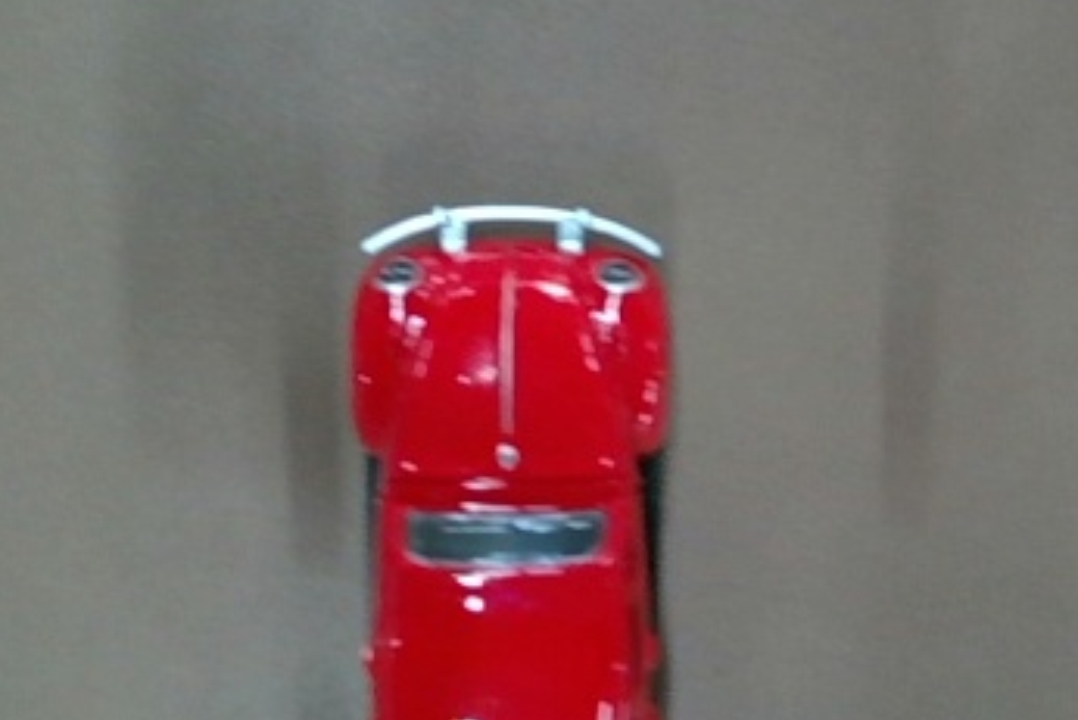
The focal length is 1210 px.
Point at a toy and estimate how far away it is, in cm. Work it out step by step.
Position in the image: (512, 603)
Edge pixels: (369, 584), (655, 584)
Size in the image = 655 - 369 = 286 px
Actual size ≈ 4.0 cm
Depth = focal length × actual size / size in the image = 1210 × 4.0 / 286 = 16.9 cm
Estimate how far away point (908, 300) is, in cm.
19.0
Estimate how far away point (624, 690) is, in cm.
16.7
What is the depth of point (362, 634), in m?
0.189
